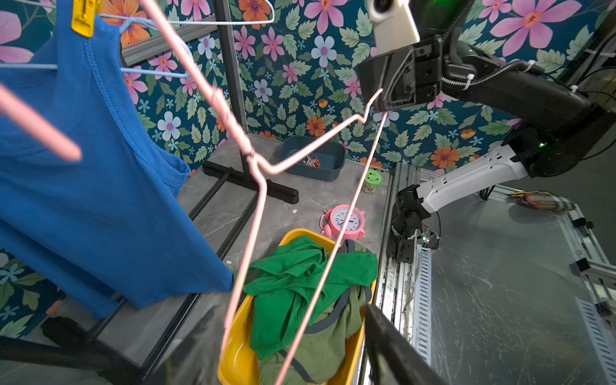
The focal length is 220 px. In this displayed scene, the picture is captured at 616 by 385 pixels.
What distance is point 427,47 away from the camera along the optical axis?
281mm

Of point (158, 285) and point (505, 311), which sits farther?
point (505, 311)

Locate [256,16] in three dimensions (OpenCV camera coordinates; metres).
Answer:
(-0.148, -0.596, 0.768)

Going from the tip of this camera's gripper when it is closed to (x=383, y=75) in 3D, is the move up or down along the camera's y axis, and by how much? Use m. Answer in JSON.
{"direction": "up", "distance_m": 0.192}

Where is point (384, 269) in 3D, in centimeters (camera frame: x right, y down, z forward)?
(24.3, 19.9, 60.1)

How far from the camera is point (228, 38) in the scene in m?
0.483

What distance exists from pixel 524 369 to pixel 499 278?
0.200 m

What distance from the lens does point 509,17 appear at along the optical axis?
0.543 meters

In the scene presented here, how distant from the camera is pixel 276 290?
1.555 feet

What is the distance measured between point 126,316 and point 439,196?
80.3 cm

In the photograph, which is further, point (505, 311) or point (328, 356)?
point (505, 311)

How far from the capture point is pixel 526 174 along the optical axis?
420 mm

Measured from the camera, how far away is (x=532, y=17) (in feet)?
1.733

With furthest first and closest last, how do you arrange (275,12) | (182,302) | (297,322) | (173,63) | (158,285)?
(275,12), (173,63), (182,302), (158,285), (297,322)

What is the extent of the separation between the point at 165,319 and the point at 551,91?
2.795 feet

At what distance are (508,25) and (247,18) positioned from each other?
786mm

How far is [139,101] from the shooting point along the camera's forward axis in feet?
1.995

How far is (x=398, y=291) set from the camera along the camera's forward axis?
1.844 ft

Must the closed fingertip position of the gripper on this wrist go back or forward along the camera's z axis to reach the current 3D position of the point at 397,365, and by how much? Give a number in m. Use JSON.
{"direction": "back", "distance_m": 0.027}

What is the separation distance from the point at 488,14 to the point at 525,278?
665 millimetres

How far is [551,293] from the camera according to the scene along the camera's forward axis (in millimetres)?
568

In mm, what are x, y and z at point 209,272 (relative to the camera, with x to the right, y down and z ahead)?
(-189, 159, 463)

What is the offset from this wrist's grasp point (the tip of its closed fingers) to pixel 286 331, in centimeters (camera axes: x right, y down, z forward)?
(-2.1, 20.2, 32.6)

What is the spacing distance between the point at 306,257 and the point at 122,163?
1.260ft

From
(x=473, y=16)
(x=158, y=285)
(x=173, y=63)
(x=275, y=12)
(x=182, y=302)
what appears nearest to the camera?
(x=158, y=285)

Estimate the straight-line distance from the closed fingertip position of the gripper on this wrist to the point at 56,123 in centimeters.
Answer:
30.7

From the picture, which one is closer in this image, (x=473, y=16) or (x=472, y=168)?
(x=472, y=168)
